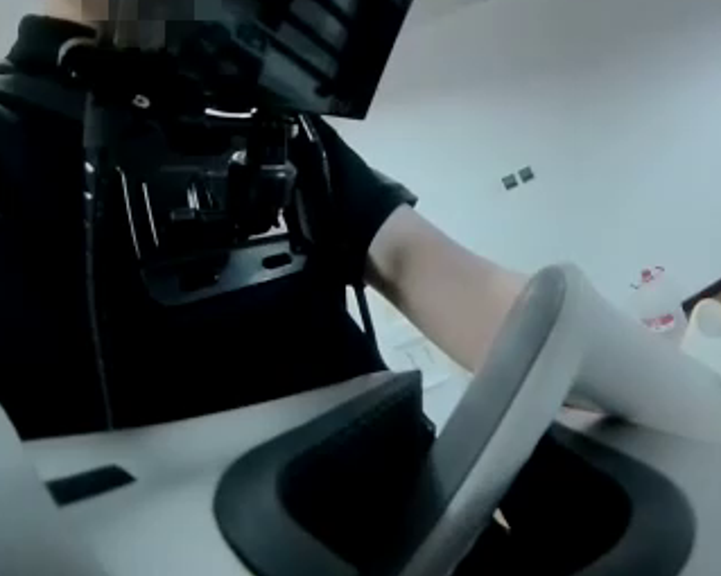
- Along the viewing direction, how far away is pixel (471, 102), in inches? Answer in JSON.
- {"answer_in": 75.2}
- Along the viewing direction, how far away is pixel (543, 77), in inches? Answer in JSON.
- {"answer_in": 66.7}
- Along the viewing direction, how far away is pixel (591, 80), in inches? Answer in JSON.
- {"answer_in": 62.2}
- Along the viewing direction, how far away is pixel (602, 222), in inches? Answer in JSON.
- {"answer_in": 70.3}
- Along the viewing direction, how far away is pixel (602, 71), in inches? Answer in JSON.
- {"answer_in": 60.4}
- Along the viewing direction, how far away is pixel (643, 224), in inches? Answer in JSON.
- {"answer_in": 66.3}
